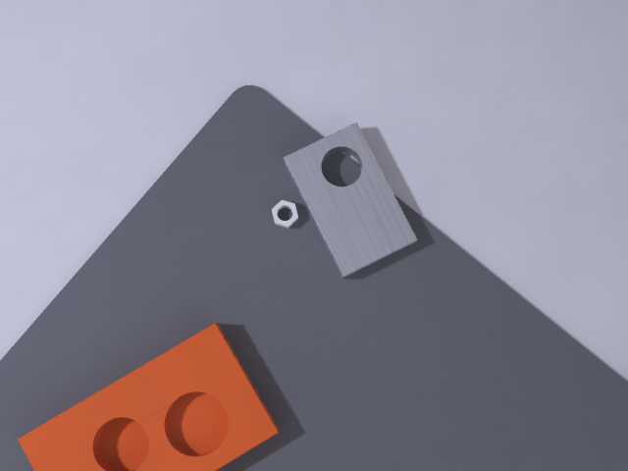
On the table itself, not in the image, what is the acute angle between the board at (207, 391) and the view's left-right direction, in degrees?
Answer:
31
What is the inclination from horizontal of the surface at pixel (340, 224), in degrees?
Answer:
0
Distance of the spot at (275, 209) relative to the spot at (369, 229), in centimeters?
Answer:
5.1
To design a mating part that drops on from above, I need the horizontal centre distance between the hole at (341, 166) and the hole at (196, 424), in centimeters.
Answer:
15.2
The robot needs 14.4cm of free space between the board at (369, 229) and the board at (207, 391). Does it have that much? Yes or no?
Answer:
No.
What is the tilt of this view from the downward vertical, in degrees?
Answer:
8
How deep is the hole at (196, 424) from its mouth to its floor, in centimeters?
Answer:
0.9
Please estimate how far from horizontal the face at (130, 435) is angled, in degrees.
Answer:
0
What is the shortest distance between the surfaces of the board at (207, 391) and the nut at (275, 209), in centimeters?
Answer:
6.1
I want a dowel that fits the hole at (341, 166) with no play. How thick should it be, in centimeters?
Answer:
2.2
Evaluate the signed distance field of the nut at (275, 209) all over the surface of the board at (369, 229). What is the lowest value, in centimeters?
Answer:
0.5
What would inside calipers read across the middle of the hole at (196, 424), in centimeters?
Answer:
3.2
